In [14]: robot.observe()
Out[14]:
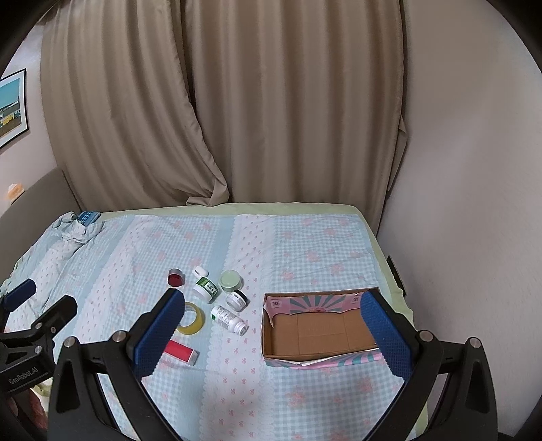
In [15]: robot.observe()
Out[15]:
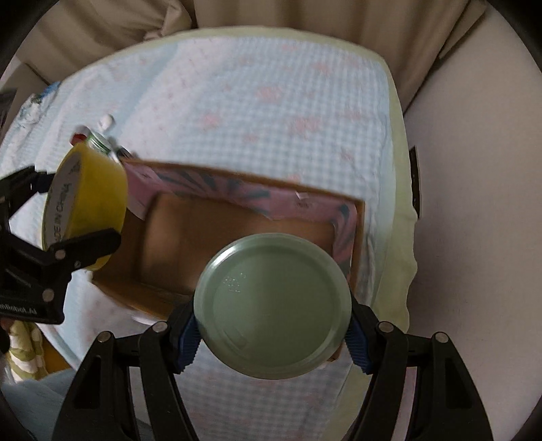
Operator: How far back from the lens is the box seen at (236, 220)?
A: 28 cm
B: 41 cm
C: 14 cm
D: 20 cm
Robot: A
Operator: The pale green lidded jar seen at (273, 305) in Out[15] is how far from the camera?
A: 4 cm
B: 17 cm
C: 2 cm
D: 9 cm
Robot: D
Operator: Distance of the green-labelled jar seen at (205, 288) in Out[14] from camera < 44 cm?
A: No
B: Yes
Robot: A
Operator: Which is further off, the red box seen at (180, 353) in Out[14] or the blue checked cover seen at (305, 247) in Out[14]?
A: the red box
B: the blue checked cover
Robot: B
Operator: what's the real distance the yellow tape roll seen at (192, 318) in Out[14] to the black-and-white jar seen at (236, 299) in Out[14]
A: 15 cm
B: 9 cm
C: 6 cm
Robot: A
